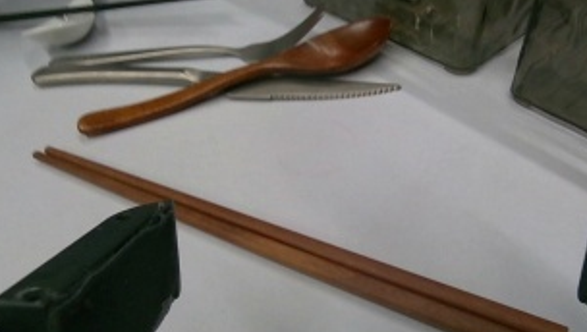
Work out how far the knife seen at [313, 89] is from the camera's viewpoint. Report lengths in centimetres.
Maybe 23.7 cm.
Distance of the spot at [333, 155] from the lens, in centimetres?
The depth is 20.1 cm.
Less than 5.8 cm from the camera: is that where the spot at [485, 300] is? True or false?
False.
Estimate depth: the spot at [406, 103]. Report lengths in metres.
It's 0.219 m away.
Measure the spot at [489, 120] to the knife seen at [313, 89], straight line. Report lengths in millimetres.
The distance is about 95 mm.
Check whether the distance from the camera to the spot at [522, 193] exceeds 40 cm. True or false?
False.
